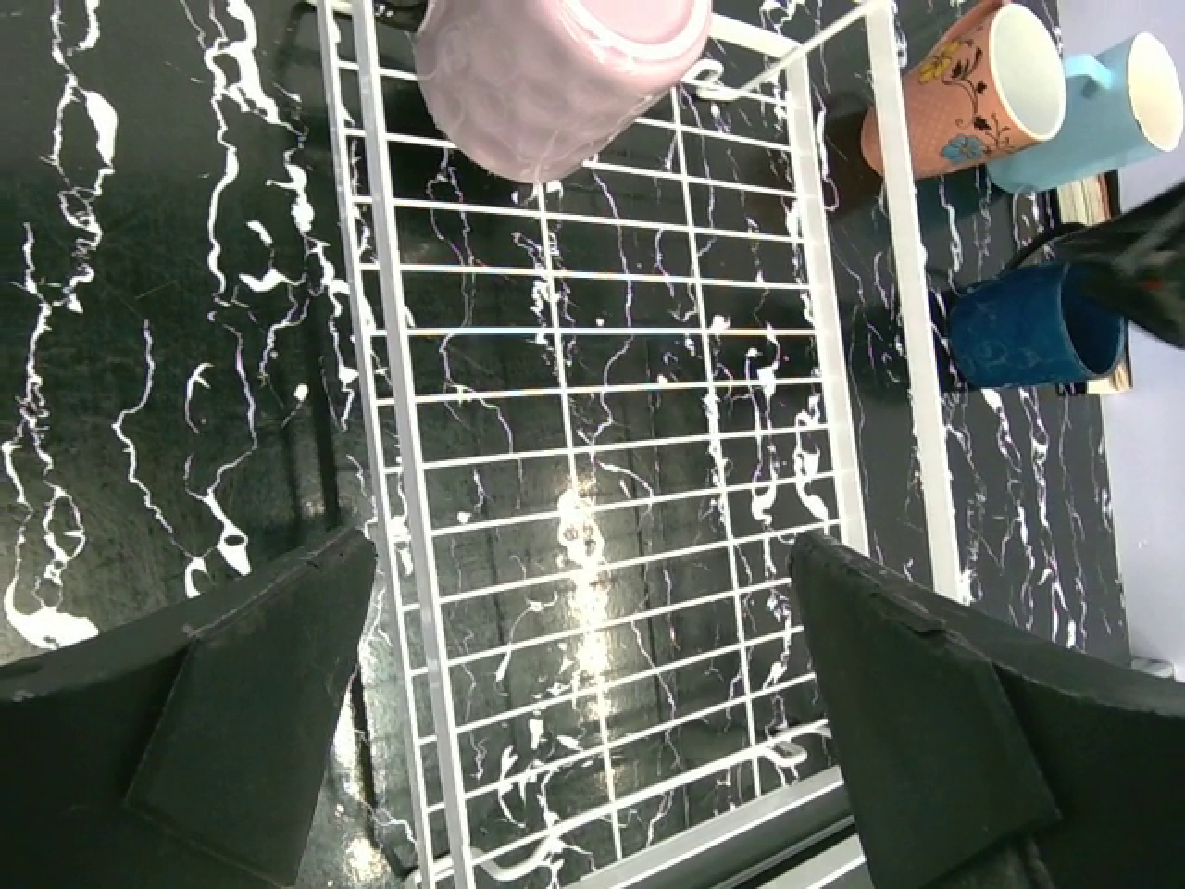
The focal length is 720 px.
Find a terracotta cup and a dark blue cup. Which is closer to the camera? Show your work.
Terracotta cup: at (985, 97), depth ≈ 41.5 cm
Dark blue cup: at (1026, 328), depth ≈ 49.3 cm
Comparison: 41.5 < 49.3
Answer: terracotta cup
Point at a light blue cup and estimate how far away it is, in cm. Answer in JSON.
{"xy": [1124, 112], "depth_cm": 48.5}
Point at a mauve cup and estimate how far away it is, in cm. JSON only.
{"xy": [532, 84], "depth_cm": 25.0}
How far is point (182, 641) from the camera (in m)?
0.083
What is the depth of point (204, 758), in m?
0.083
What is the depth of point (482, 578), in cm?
33.9
